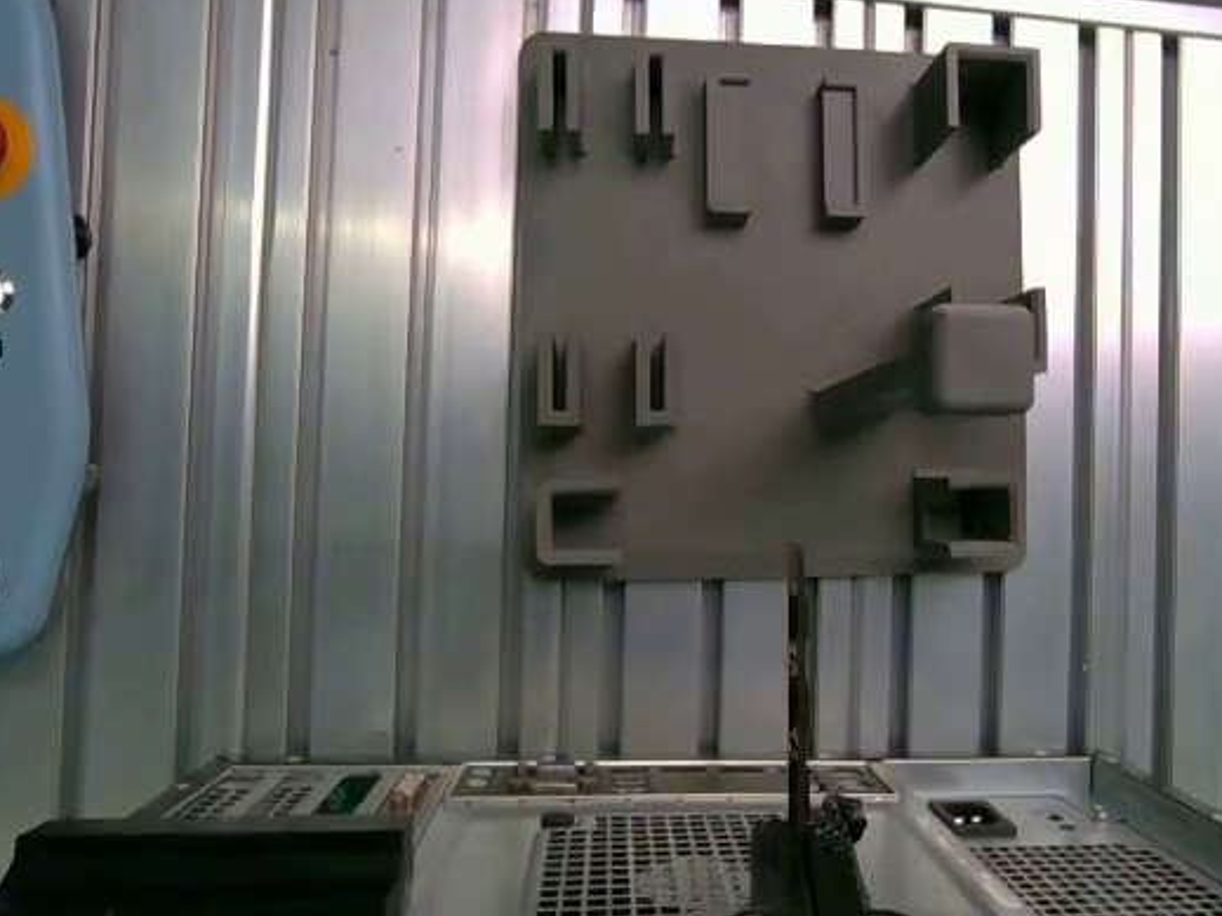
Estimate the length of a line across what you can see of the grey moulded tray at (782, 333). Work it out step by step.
Real span ≈ 21.4 cm
Opposite edges: (773, 574), (786, 47)
Span in pixels = √((786 - 773)² + (574 - 47)²) = 527 px
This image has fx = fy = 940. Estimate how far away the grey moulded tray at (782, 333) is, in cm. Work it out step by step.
Distance from the camera = focal length × real span / span in pixels = 940 × 21.4 / 527 = 38.2 cm
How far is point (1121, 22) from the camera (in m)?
0.41
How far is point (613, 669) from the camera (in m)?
0.37
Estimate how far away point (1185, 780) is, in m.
0.40
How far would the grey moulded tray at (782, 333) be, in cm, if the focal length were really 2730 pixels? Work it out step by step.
Distance from the camera = focal length × real span / span in pixels = 2730 × 21.4 / 527 = 110.9 cm
